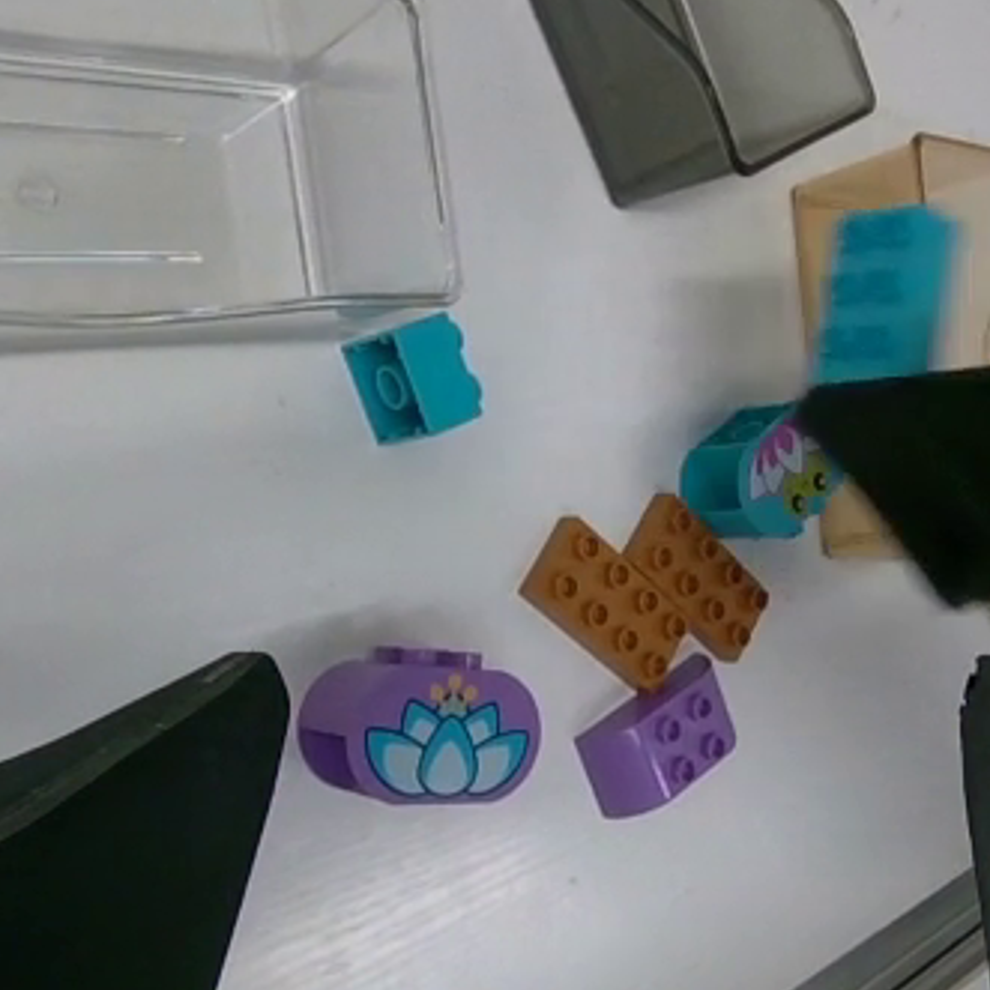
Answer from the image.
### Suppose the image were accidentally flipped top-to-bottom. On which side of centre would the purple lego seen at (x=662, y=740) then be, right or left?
right

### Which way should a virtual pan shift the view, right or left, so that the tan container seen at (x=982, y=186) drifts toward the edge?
left

